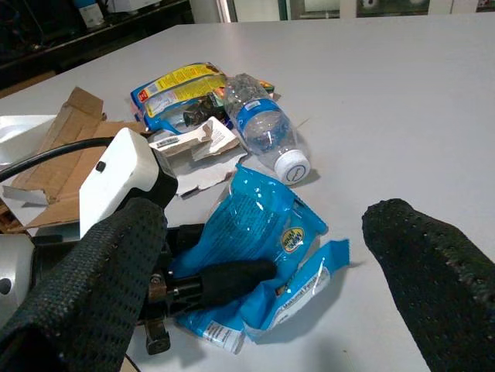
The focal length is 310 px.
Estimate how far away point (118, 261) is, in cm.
7.0
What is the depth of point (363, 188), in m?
0.262
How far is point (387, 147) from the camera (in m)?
0.298
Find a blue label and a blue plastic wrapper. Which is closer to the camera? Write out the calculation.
Blue label: pixel (251, 108), depth ≈ 31.5 cm
Blue plastic wrapper: pixel (260, 220), depth ≈ 20.5 cm
Comparison: 20.5 < 31.5
Answer: blue plastic wrapper
